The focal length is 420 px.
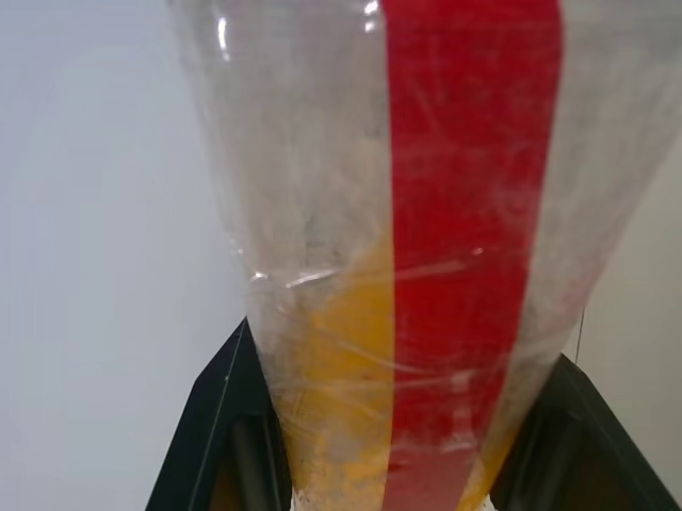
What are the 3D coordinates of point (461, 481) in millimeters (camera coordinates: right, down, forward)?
(19, 36, 67)

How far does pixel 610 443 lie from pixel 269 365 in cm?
5.1

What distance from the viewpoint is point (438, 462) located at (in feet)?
0.213

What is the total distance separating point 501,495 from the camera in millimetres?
68

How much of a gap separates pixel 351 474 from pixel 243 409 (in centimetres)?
2.1

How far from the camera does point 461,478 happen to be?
0.219 ft

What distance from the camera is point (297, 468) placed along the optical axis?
0.069m

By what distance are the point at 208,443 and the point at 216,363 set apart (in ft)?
0.051

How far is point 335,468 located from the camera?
0.218ft

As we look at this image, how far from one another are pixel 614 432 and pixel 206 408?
0.060m

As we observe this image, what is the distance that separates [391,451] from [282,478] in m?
0.019

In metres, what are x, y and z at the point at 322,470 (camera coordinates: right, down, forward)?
(-0.003, 0.034, 0.067)

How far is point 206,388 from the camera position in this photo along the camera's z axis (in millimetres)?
66

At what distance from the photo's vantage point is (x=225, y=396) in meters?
0.063

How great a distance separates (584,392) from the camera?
66mm

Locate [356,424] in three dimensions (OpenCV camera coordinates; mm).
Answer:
(2, 24, 61)

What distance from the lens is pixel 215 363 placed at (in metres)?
0.071
